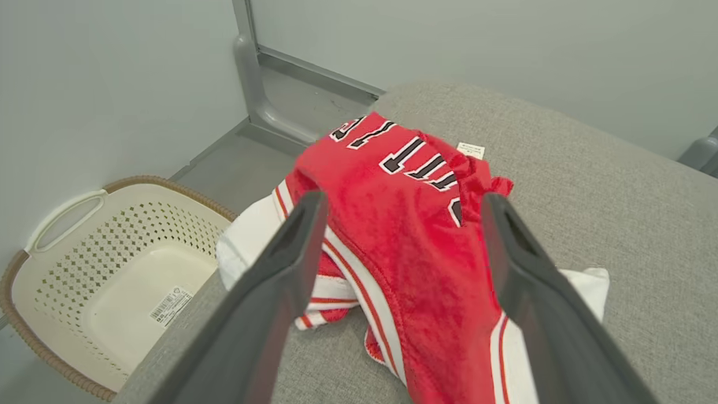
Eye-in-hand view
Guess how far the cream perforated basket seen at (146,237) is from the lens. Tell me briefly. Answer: Maybe 26.1 inches.
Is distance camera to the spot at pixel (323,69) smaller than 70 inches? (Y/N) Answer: Y
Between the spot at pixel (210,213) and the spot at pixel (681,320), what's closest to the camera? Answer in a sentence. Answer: That would be the spot at pixel (681,320).
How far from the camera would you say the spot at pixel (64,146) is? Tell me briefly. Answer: 20.0 inches from the camera.
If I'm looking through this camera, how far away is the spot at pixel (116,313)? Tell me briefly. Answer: About 24.7 inches from the camera.
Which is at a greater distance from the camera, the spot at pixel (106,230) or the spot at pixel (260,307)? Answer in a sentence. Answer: That's the spot at pixel (106,230).
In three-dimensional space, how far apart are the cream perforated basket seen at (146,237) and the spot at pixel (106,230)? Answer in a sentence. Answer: That's roughly 2.5 inches.
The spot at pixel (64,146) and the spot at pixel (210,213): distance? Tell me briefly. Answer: Roughly 8.6 inches.
